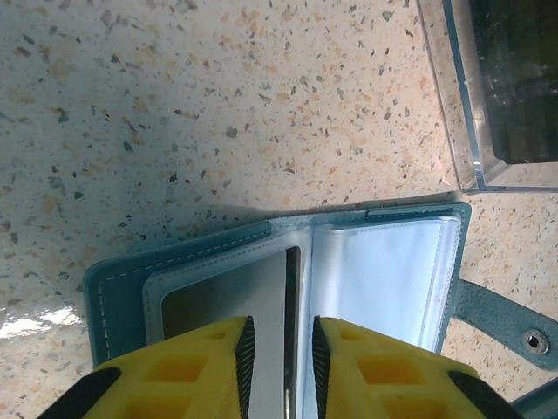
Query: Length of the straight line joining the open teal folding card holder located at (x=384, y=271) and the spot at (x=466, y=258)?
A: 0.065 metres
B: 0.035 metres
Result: A
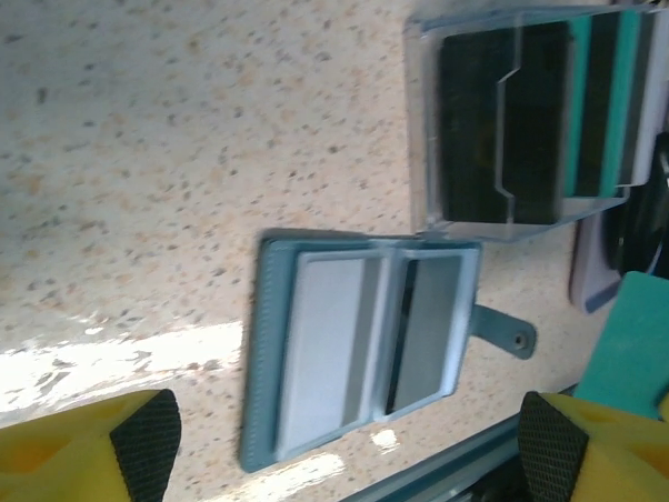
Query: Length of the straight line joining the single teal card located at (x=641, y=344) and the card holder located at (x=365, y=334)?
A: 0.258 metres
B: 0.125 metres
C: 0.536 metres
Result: B
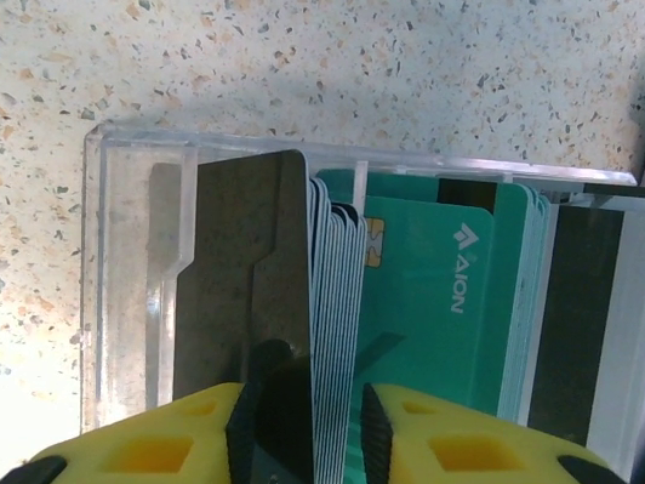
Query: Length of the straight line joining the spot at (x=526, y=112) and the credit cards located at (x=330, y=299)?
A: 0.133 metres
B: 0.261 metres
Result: A
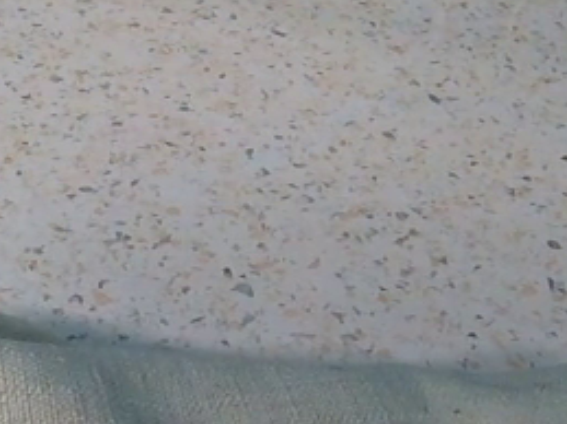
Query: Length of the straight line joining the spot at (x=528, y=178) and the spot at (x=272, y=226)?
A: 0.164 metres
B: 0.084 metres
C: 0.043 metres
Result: B
